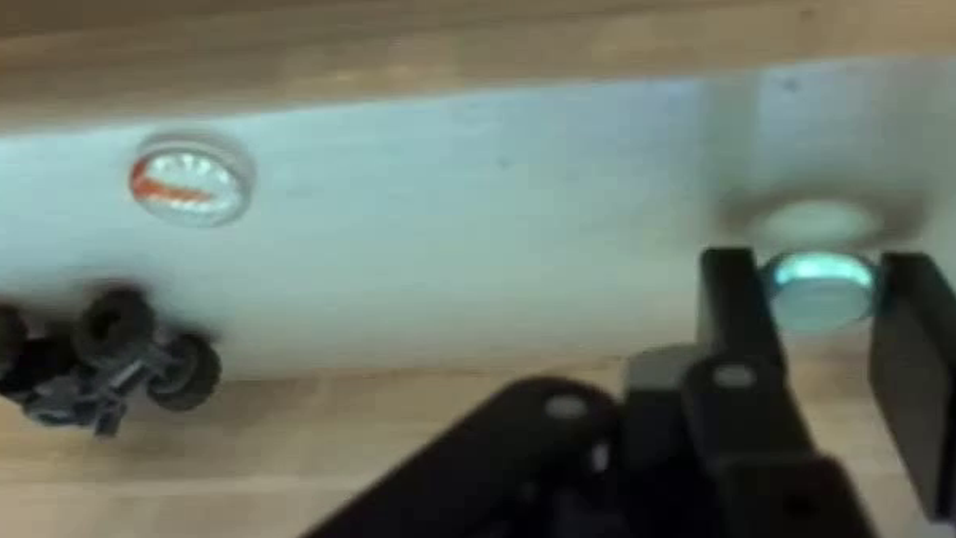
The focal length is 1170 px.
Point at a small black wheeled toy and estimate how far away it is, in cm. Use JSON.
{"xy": [72, 371], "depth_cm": 19.4}
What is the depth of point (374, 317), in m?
0.196
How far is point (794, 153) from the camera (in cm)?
15.2
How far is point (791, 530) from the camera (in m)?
0.094
